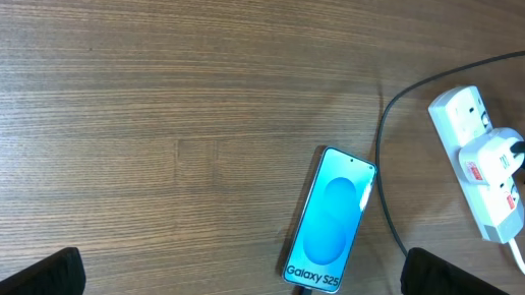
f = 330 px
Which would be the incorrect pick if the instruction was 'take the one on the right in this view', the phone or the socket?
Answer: the phone
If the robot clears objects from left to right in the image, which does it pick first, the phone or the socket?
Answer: the phone
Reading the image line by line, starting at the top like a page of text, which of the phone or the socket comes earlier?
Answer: the socket
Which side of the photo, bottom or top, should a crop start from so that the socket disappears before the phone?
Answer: top
